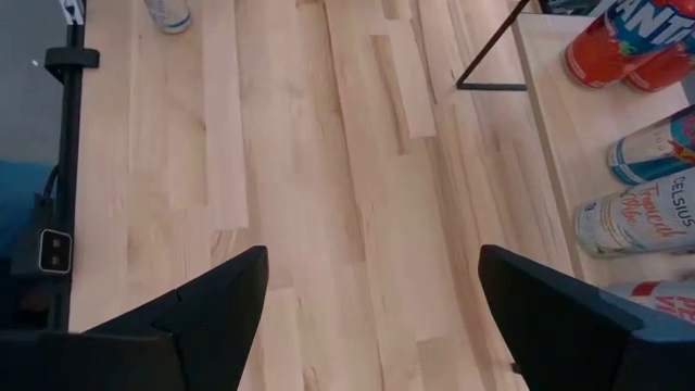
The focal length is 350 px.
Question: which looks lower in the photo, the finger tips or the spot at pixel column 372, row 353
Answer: the spot at pixel column 372, row 353

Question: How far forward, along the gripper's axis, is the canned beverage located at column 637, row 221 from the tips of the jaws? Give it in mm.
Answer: 153 millimetres

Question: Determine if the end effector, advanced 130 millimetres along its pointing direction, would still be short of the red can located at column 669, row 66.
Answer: yes

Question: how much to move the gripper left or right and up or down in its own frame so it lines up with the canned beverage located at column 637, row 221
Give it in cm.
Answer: right: 22 centimetres, then down: 6 centimetres

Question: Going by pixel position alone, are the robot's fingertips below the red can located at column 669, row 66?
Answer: yes

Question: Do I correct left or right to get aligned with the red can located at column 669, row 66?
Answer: right

